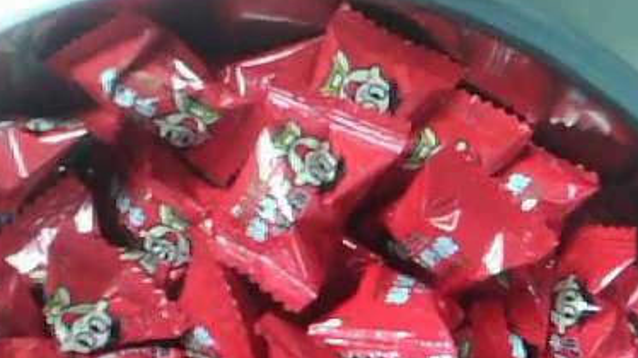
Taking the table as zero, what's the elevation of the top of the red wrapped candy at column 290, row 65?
The top of the red wrapped candy at column 290, row 65 is 0.026 metres above the table.
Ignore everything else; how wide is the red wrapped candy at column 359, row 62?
The red wrapped candy at column 359, row 62 has a width of 0.016 metres.
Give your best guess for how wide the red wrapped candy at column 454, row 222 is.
Edge to edge, the red wrapped candy at column 454, row 222 spans 0.025 metres.
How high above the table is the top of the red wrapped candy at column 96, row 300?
The top of the red wrapped candy at column 96, row 300 is 0.044 metres above the table.
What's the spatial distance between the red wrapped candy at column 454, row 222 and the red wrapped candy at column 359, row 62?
Between the red wrapped candy at column 454, row 222 and the red wrapped candy at column 359, row 62, the distance is 0.038 metres.
